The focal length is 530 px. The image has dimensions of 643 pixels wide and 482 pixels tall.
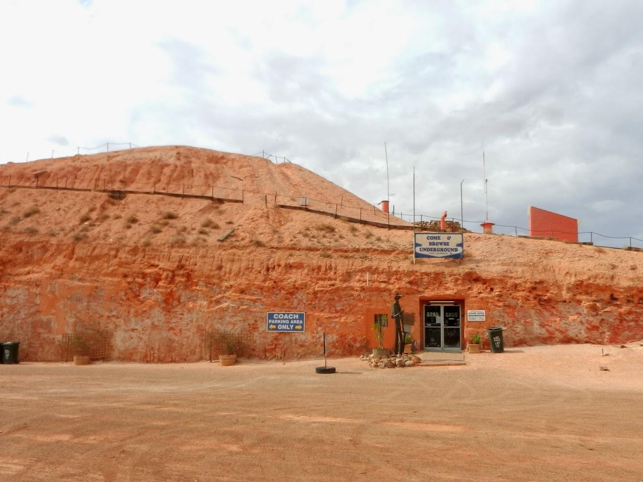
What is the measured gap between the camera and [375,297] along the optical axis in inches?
1041

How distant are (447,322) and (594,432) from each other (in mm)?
16886

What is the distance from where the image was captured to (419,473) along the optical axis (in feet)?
23.1

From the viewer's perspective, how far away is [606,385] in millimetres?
17145

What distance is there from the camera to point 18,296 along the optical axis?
2770 centimetres

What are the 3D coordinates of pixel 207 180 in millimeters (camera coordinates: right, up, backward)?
(-9965, 5298, -46999)

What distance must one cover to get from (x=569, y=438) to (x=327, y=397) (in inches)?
251

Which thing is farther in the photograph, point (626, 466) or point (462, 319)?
point (462, 319)

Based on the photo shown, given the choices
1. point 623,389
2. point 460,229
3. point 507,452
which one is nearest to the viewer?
point 507,452

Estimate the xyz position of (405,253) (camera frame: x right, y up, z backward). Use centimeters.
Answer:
(448, -71, -2840)

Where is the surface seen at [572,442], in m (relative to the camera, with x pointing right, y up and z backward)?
(4.22, -3.40, -8.82)

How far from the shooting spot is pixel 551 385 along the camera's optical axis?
16.9 metres

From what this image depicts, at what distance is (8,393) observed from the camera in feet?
47.5

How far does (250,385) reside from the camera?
16648mm

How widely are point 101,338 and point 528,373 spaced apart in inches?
775

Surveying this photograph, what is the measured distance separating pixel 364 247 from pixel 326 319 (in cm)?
493

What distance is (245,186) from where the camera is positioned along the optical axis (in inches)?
1833

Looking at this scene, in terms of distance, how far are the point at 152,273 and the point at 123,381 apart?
1064 cm

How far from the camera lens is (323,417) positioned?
10.9m

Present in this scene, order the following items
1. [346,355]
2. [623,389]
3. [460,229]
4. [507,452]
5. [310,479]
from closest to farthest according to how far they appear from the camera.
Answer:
[310,479] → [507,452] → [623,389] → [346,355] → [460,229]

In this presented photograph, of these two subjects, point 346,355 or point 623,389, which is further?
point 346,355

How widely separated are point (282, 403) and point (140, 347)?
15.5 metres

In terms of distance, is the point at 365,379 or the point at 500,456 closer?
the point at 500,456
